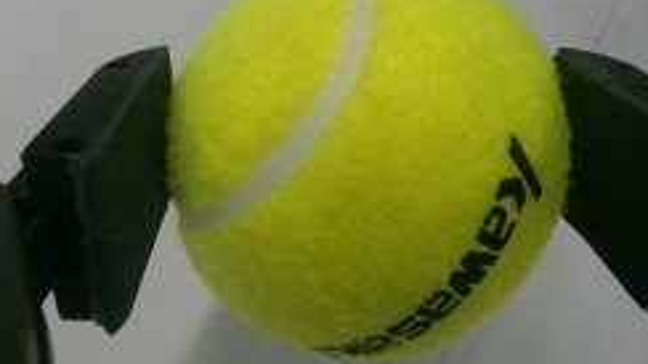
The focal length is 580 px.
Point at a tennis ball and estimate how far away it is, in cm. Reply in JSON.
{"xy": [367, 134], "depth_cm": 7.8}
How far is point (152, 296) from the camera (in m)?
0.156
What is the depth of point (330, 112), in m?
0.079
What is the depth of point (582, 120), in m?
0.098
